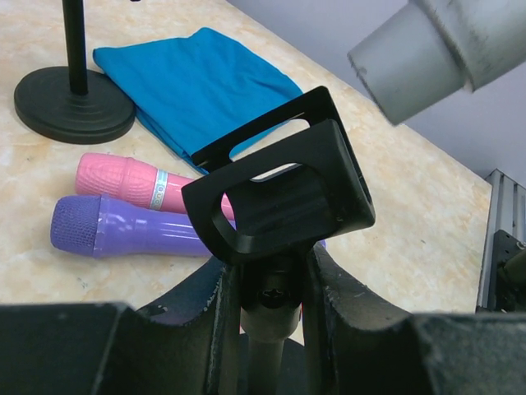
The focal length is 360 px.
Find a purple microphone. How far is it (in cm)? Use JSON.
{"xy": [103, 228], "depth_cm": 25.2}
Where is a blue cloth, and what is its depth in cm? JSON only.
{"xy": [200, 85], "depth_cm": 46.2}
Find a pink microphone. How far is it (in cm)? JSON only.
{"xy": [115, 176], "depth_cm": 28.9}
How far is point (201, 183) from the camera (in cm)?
9.1
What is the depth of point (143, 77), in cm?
41.5
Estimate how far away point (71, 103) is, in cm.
35.2
